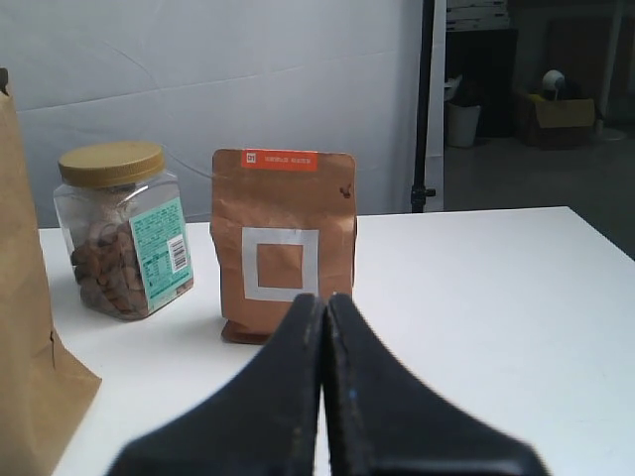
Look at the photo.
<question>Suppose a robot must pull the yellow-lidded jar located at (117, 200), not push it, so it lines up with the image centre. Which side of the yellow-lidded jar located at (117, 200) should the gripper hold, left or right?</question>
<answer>Right.</answer>
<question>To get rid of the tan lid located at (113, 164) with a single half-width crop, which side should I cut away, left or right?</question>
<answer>Left.</answer>
